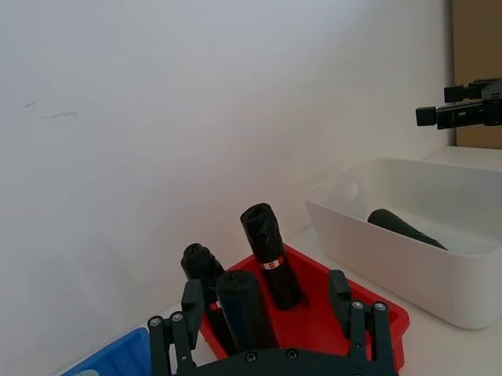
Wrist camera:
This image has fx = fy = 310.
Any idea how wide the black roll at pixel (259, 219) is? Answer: 3.7 cm.
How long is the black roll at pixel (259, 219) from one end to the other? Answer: 15.2 cm.
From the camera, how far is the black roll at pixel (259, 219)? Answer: 38.7 cm.
